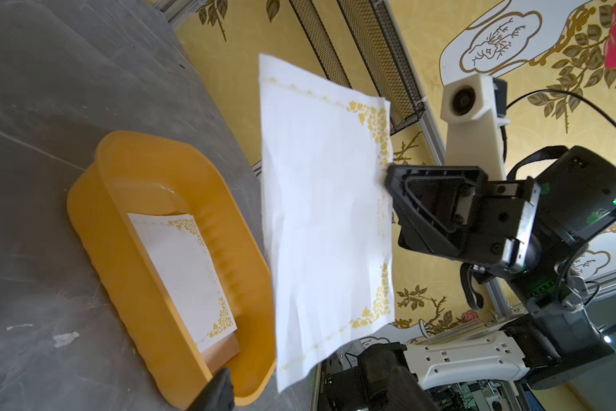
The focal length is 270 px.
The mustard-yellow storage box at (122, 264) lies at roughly 8 inches from the camera.
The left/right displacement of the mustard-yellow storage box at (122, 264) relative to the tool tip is 5 inches left.
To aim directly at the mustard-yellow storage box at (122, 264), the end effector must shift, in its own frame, down.
